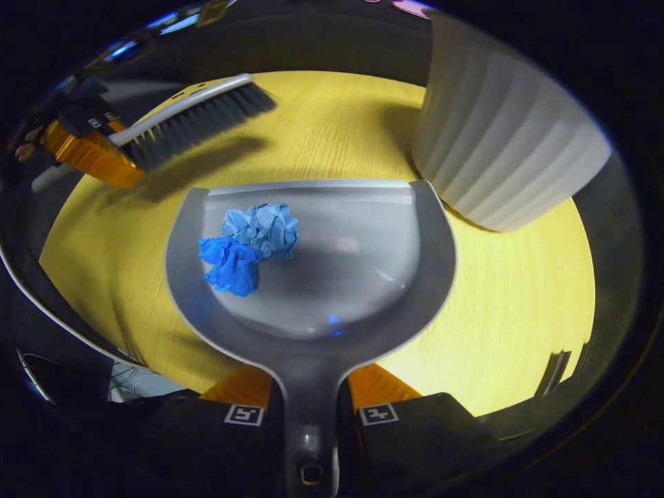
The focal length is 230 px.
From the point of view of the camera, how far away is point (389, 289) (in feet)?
0.50

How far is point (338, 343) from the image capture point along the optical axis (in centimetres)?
13.0

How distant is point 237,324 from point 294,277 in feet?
0.19

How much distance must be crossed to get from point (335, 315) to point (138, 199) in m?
0.28

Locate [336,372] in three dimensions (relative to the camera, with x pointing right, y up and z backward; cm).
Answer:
(0.4, -7.4, -10.0)

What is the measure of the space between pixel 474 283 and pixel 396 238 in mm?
88

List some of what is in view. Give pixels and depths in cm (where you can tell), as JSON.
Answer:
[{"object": "yellow wooden desktop", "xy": [519, 304]}, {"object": "white ribbed garbage bin", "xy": [497, 151]}, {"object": "broom", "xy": [193, 117]}, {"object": "grey dustpan", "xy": [345, 276], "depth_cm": 15.7}]

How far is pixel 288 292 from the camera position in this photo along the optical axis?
152 millimetres

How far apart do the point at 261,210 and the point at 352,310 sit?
10.7 cm

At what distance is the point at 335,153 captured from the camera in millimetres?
221

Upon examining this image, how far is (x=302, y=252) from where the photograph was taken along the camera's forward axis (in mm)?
161

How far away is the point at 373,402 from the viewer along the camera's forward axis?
73 mm

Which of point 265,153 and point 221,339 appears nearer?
point 221,339

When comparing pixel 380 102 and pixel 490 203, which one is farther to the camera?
pixel 380 102

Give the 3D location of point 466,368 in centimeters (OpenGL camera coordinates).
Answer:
(12.1, -11.3, -13.8)

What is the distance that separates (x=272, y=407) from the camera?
6.7 centimetres

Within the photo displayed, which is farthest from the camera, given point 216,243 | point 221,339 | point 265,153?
point 265,153

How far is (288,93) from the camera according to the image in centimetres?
29.0
